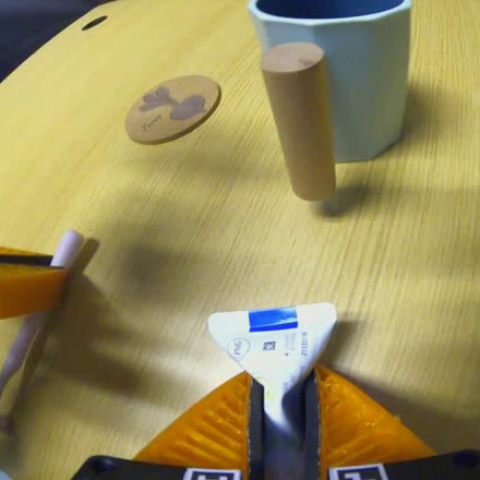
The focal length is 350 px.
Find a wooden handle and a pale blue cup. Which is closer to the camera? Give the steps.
Wooden handle: at (292, 63), depth ≈ 10.4 cm
Pale blue cup: at (336, 11), depth ≈ 16.5 cm
Compare the depths: 10.4 < 16.5
Answer: wooden handle
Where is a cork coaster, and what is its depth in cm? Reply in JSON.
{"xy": [171, 109], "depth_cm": 25.7}
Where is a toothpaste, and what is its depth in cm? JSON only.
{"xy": [273, 342], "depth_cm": 12.4}
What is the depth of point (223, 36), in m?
0.31
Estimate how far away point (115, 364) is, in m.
0.17
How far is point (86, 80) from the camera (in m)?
0.34
